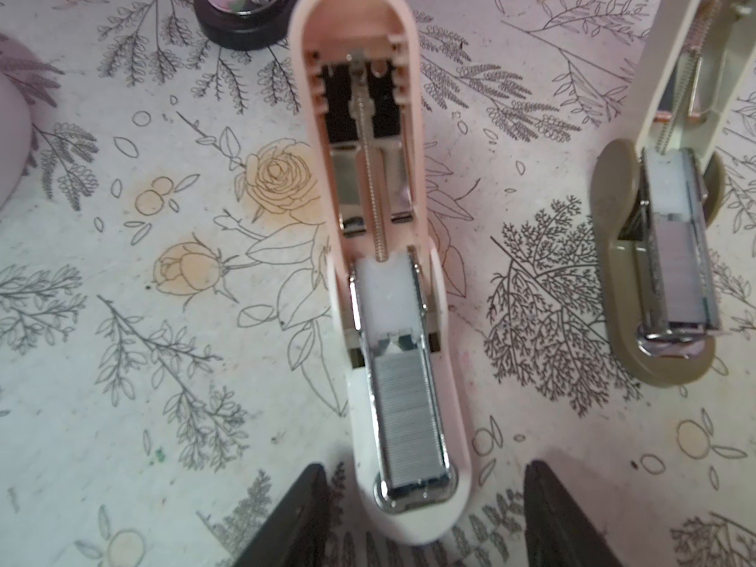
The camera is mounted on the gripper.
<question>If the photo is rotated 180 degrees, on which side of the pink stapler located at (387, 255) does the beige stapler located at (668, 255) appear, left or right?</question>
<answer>Left</answer>
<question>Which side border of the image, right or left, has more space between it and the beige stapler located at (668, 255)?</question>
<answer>Left</answer>
